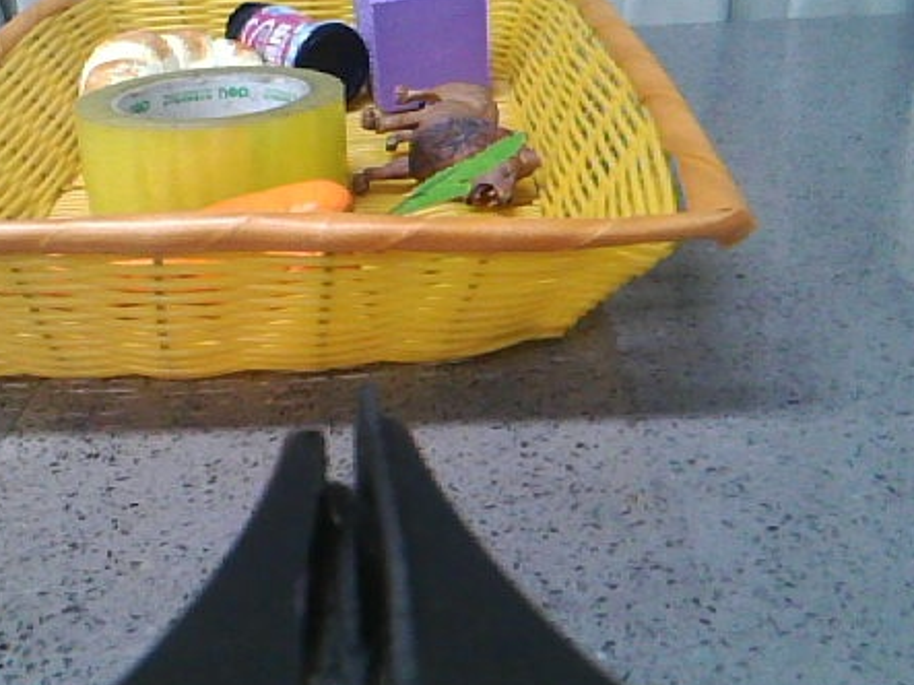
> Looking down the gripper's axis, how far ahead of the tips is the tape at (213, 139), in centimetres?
26 cm.
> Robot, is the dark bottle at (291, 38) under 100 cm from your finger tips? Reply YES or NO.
YES.
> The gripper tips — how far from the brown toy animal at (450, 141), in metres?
0.31 m.
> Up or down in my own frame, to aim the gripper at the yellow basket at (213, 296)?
Down.
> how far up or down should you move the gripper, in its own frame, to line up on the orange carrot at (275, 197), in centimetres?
Down: 3 cm.
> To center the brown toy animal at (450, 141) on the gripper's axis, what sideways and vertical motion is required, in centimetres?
Right: 4 cm and down: 4 cm.
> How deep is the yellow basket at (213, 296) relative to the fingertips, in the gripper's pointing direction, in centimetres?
16 cm.
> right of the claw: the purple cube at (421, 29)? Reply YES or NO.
YES.
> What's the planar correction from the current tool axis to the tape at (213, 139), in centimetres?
Left: 5 cm and down: 3 cm.
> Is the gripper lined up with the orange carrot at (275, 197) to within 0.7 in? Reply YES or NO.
NO.
